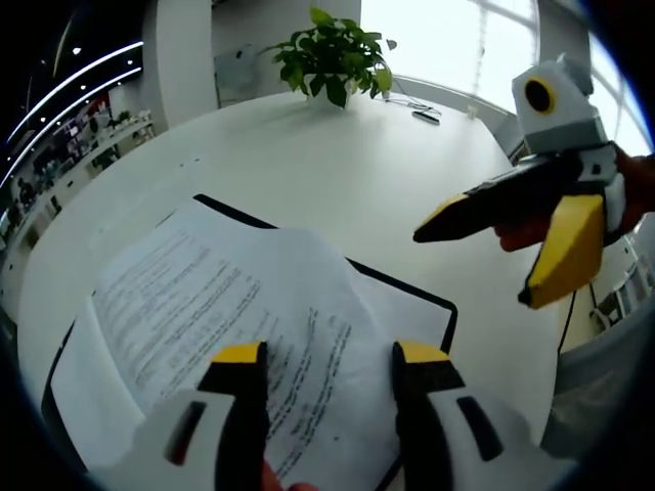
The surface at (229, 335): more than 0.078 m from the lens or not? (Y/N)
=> Y
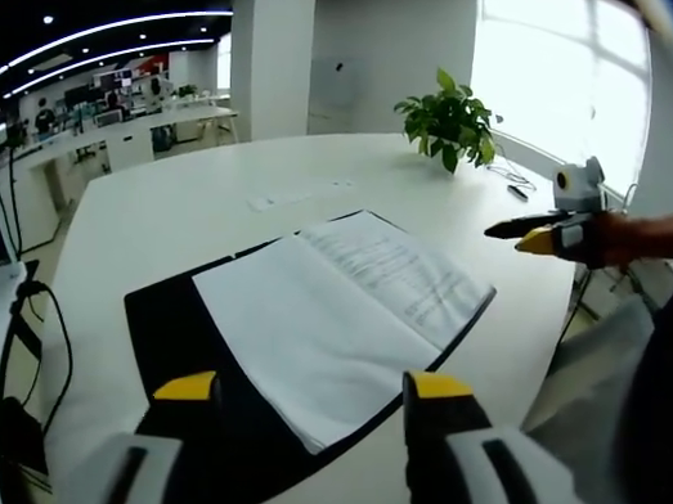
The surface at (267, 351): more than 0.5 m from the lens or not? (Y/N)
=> N
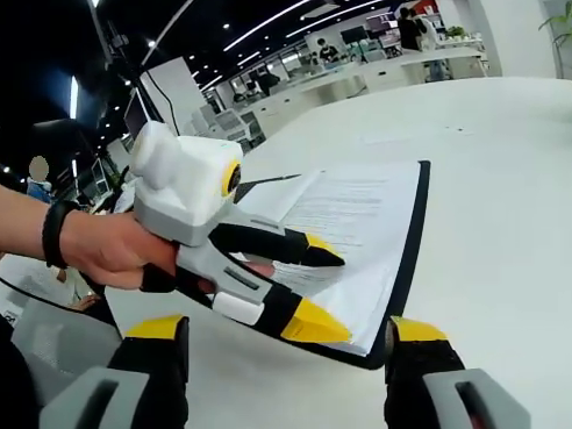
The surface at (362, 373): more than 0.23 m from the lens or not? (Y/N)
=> N
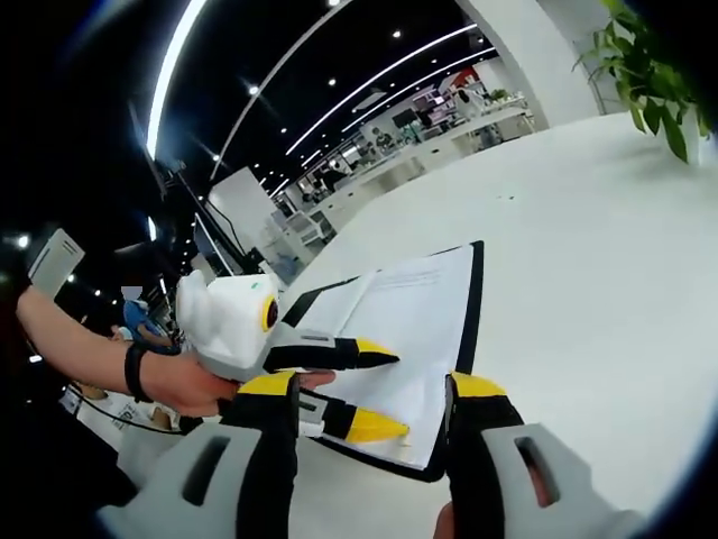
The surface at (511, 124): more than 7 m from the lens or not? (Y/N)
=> N
